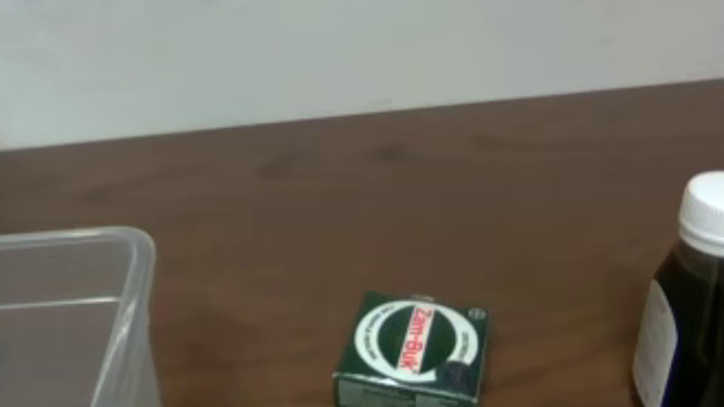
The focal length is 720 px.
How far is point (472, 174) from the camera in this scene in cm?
51.6

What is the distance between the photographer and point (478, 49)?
0.603 m

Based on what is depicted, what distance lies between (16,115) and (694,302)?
515mm

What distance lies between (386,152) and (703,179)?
0.293 metres

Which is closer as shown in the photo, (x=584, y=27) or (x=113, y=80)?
(x=113, y=80)

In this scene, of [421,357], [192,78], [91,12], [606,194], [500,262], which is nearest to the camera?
[421,357]

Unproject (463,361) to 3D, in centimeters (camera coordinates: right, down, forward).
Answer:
(4.3, 7.0, 32.1)

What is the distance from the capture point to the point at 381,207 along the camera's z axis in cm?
48.1

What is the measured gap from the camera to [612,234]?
1.458 feet

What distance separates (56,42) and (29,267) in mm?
326

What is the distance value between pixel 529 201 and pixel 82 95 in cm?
36.1

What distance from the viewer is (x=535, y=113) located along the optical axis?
60.2cm

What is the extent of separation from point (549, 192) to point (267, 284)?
20.3 centimetres

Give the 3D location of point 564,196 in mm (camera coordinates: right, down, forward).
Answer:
(130, -4, 485)

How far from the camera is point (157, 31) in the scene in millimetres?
553

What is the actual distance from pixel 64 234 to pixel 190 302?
0.132m

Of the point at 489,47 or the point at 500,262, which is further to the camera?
the point at 489,47

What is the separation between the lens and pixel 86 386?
315 millimetres

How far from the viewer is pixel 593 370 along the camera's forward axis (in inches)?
13.65

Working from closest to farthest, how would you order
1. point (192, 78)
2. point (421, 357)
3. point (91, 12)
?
1. point (421, 357)
2. point (91, 12)
3. point (192, 78)

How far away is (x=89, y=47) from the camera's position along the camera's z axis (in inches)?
21.66

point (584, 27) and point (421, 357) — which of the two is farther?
point (584, 27)

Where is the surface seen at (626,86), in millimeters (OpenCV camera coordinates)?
(223, -100, 640)
